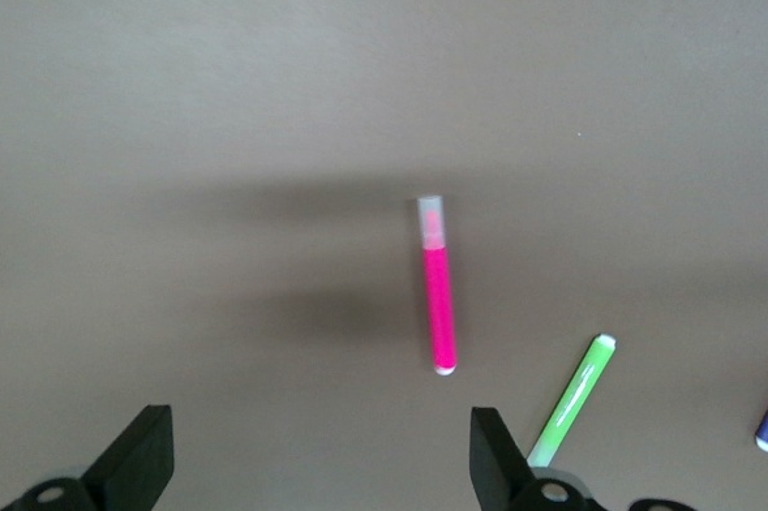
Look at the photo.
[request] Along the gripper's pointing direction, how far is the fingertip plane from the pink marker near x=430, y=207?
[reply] 19 cm along the approach axis.
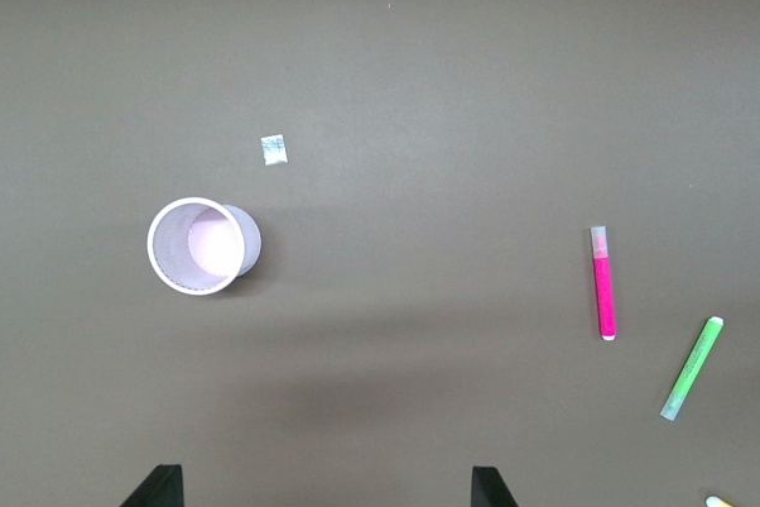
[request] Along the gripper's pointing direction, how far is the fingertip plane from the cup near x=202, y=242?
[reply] 39 cm along the approach axis.
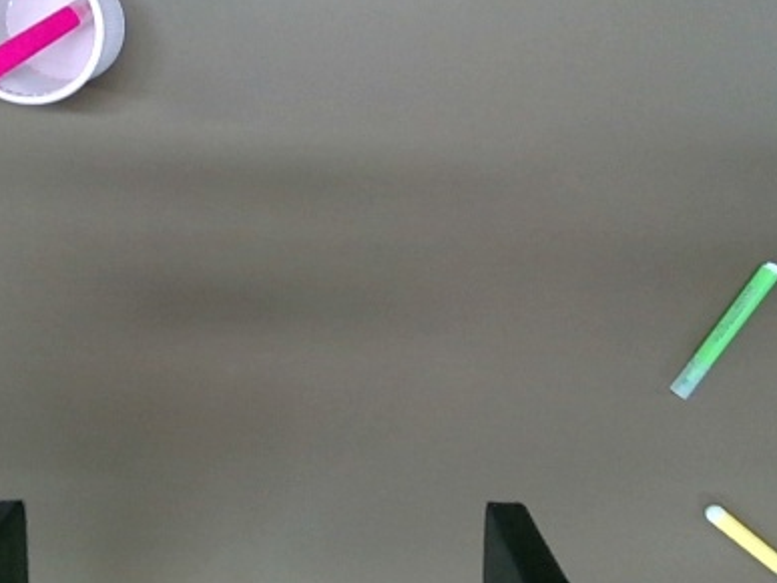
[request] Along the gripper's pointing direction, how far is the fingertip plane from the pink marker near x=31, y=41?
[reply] 33 cm along the approach axis.
